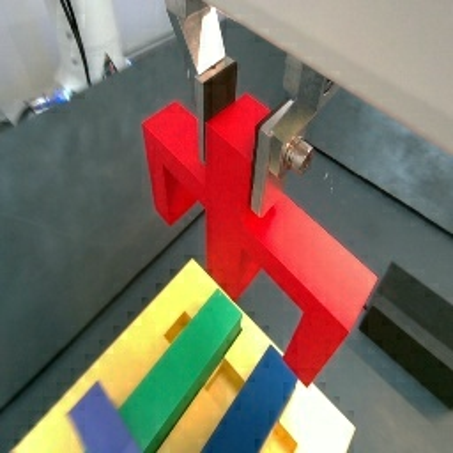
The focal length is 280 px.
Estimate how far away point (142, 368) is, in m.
0.292
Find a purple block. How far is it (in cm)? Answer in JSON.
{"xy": [98, 422], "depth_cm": 22.8}
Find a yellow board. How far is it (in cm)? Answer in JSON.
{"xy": [128, 361], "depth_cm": 29.6}
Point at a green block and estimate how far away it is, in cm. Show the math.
Pixel: (153, 409)
Edges: (162, 356), (200, 384)
Span in the image = sqrt((200 - 162)^2 + (384 - 356)^2) = 47 px
Actual span: about 4.4 cm
Depth = focal length * actual span / span in the image = 280 * 4.4 / 47 = 26.2 cm
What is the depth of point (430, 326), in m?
0.370
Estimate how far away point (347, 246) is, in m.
0.455
